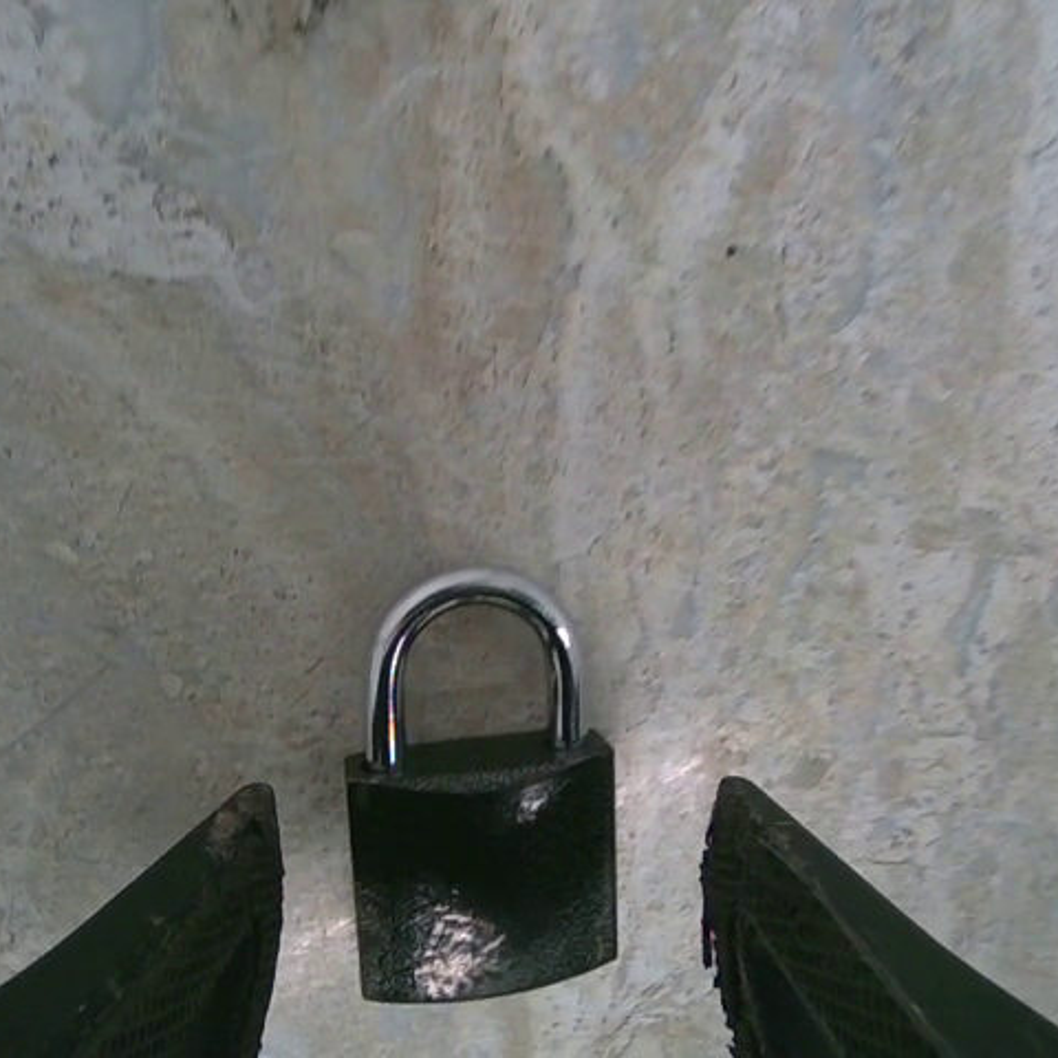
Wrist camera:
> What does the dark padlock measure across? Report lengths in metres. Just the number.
0.031
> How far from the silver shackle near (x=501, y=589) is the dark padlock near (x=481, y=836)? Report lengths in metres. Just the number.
0.028
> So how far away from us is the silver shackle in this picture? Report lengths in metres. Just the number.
0.104
